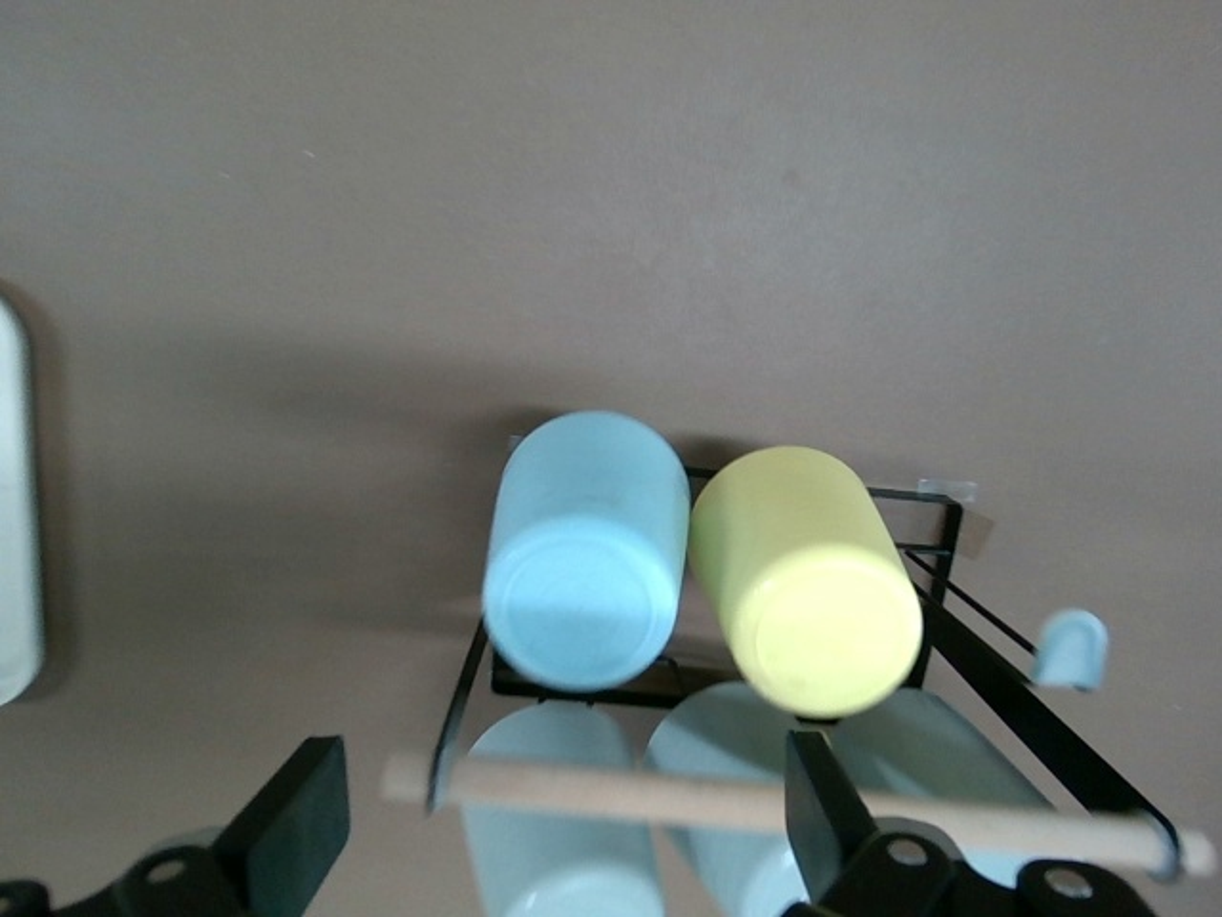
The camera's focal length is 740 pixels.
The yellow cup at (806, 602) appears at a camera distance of 218 millimeters.
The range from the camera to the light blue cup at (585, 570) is 212 millimeters.
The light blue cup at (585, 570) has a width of 60 millimeters.
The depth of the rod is 208 millimeters.
